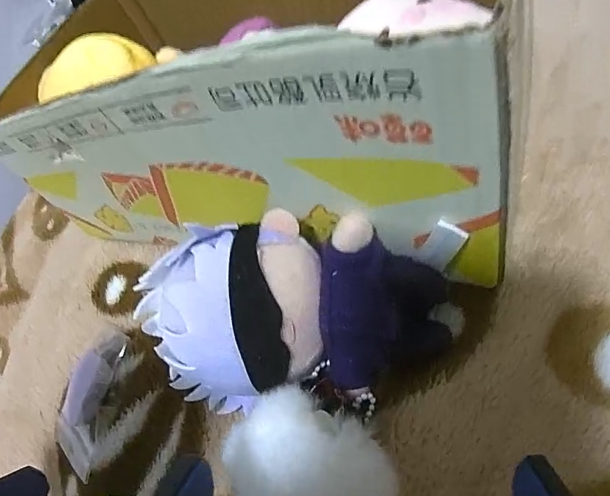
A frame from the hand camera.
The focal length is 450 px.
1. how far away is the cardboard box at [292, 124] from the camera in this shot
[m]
0.119 m
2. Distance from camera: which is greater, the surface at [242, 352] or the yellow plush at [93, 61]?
The yellow plush at [93, 61]
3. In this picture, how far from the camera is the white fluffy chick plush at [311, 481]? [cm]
11.7 cm
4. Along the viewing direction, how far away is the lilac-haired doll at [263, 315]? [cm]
14.5 cm
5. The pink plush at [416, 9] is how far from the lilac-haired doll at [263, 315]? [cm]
11.9 cm
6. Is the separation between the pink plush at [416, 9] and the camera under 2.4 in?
No
